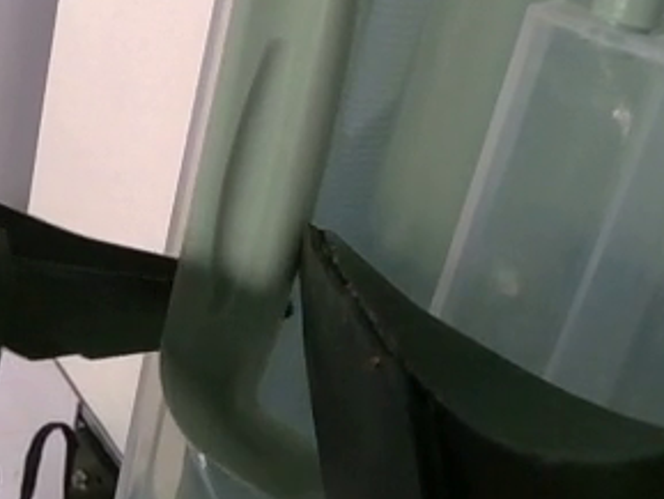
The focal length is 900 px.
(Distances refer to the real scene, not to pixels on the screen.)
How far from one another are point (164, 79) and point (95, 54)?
0.102 m

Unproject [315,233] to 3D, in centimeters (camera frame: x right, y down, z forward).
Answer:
(-0.3, -0.3, 14.5)

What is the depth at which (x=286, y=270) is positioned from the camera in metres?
0.148

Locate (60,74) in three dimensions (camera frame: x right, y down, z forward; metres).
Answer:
(-0.224, -0.144, 0.714)

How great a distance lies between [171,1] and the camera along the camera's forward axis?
1.894ft

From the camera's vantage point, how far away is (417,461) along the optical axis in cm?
8.2

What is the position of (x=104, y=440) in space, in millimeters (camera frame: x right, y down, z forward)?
(-179, 149, 708)

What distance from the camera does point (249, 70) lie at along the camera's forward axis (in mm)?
139

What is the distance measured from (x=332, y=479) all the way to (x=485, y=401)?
0.048 m

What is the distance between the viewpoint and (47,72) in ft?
2.526

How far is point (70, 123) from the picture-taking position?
711 mm

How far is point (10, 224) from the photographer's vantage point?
6.67 inches

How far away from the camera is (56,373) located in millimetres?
764

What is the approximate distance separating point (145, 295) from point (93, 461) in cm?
57.2

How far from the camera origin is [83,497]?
2.371 feet
